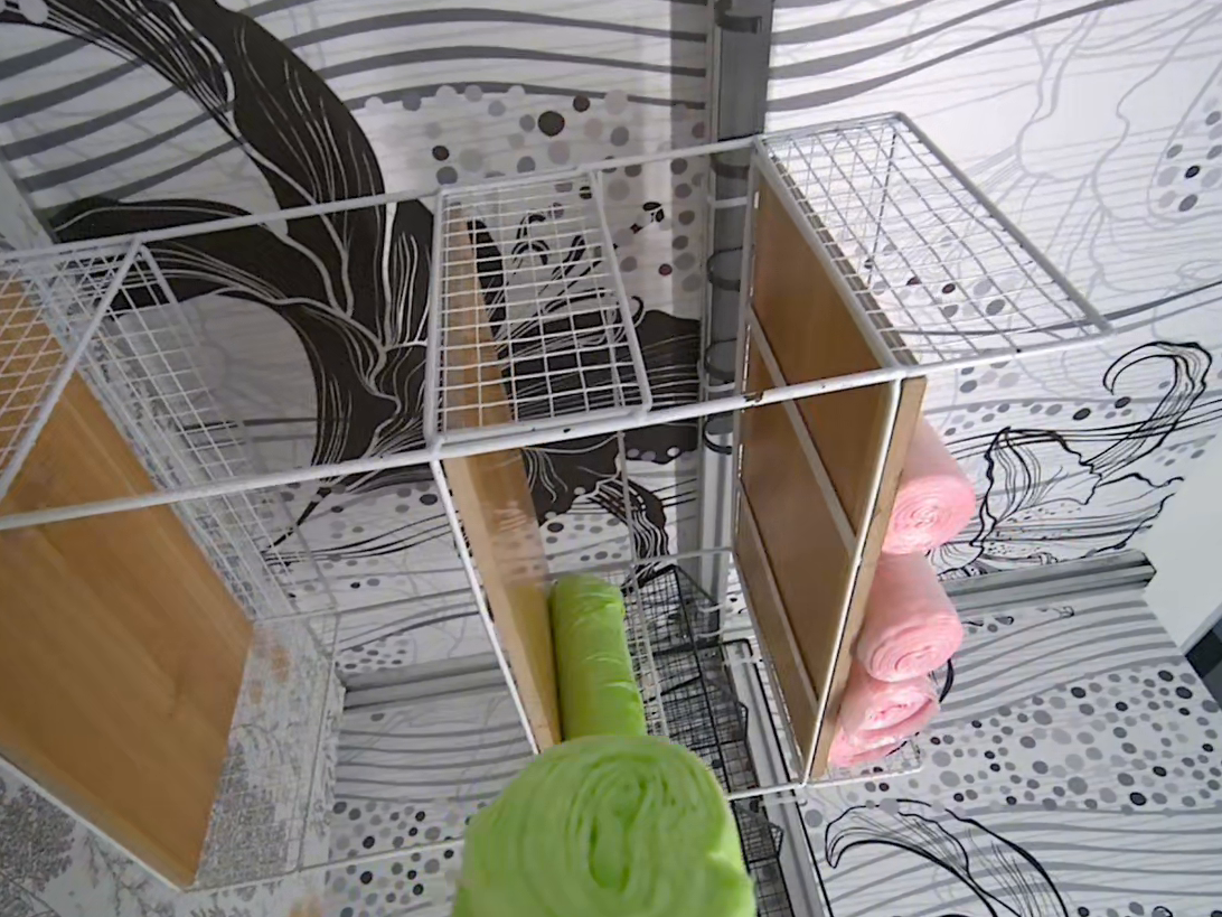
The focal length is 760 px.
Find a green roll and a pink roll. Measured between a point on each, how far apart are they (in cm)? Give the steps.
Green roll: pixel (605, 886), depth: about 7.0 cm
Pink roll: pixel (911, 634), depth: about 36.4 cm
Gap across the image: about 15.2 cm
Depth gap = 36.4 - 7.0 = 29.4 cm
Straight-line distance = sqrt(gap across the image^2 + depth gap^2) = sqrt(15.2^2 + 29.4^2) = 33.1 cm
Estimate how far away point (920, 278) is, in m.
0.582
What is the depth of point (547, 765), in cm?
8.2
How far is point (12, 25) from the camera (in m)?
0.399
